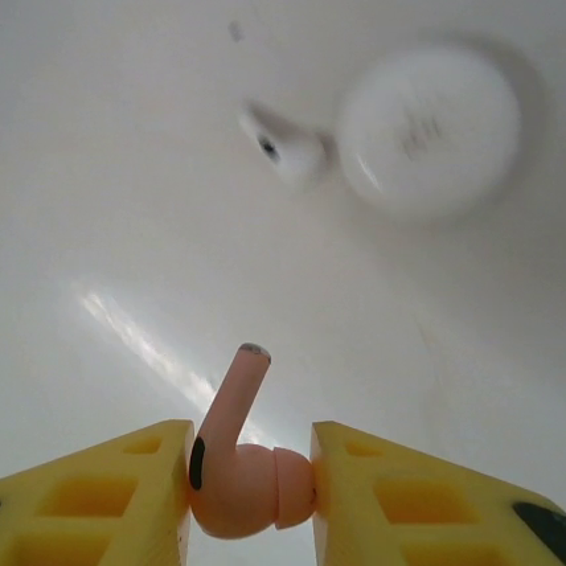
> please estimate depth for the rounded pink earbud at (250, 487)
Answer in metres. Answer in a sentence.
The rounded pink earbud at (250, 487) lies at roughly 0.08 m from the camera.
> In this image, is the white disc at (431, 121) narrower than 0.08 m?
yes
